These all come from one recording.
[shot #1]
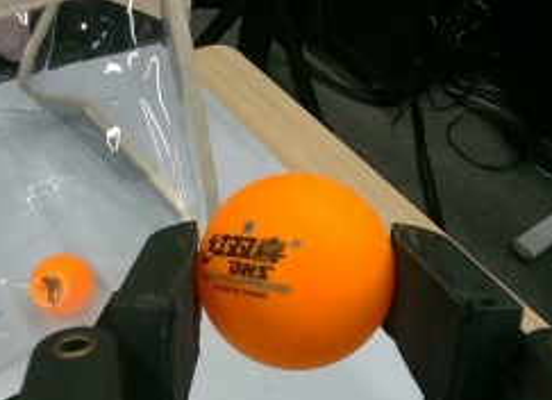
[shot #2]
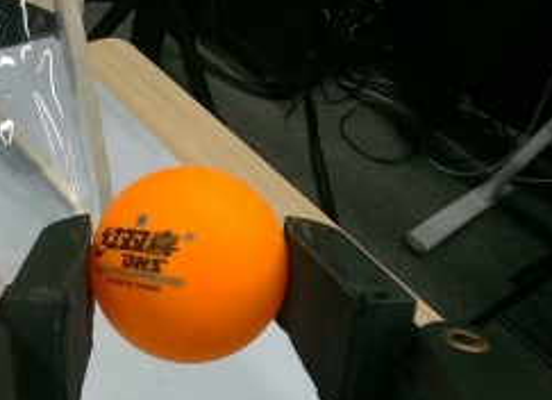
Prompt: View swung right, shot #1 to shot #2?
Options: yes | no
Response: yes

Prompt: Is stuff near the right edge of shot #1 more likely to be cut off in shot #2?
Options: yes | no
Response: no

